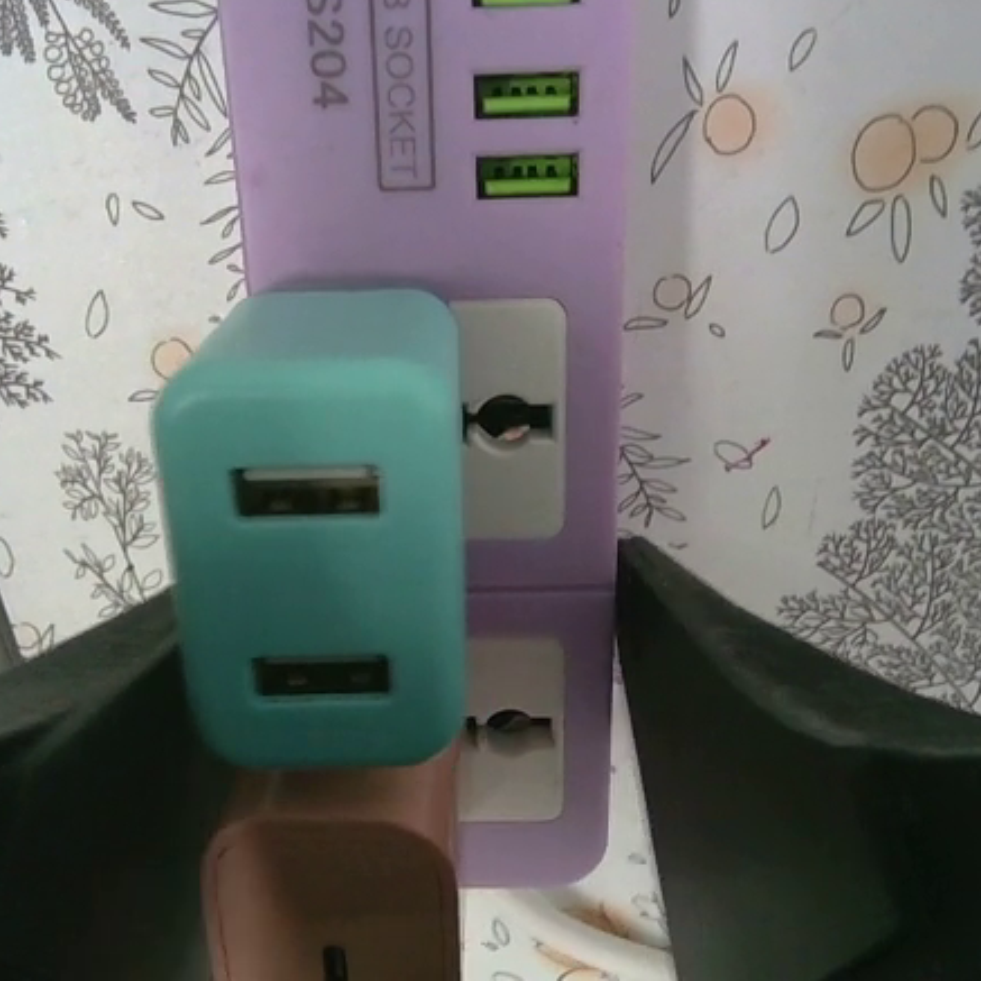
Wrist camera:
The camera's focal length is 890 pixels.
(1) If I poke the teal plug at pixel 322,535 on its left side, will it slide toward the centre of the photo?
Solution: Yes
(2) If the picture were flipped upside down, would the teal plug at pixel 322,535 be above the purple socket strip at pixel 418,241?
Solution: Yes
